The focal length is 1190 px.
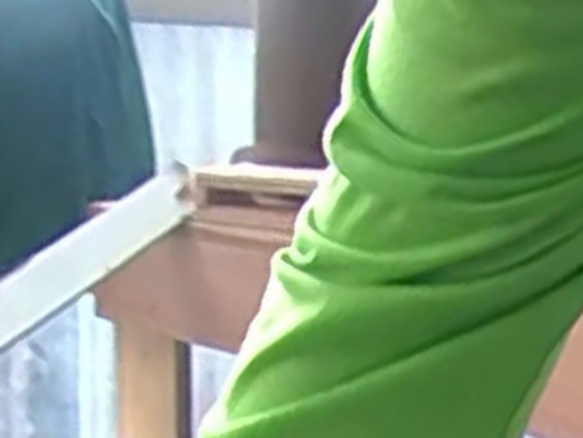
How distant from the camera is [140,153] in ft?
6.254

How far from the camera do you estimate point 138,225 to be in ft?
4.802

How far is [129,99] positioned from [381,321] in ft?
5.089

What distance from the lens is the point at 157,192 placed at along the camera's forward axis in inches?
59.17

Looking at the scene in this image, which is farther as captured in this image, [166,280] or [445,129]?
[166,280]

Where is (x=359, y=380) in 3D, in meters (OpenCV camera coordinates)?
(0.021, 0.049, 0.360)

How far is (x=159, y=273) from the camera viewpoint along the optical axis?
4.818ft

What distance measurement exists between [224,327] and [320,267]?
1147 mm

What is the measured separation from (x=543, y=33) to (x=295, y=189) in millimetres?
1271

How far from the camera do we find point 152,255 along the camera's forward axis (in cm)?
145.7

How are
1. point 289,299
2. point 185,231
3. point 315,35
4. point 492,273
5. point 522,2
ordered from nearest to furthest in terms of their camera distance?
1. point 522,2
2. point 492,273
3. point 289,299
4. point 185,231
5. point 315,35

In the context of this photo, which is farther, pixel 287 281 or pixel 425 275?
pixel 287 281

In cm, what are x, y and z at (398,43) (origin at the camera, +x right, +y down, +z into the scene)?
(3.2, -5.2, 35.0)

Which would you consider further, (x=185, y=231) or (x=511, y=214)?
(x=185, y=231)

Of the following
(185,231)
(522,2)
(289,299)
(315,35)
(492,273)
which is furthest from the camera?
(315,35)

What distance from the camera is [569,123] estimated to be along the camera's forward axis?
324 mm

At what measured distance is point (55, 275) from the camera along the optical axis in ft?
4.499

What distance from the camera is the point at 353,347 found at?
0.361 metres

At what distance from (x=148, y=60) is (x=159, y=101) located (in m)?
0.094

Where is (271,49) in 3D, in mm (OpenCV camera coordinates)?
(-25, -220, 1548)

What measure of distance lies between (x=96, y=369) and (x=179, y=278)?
0.396m

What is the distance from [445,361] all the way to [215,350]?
3.833ft

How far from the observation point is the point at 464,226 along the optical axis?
34.3 cm
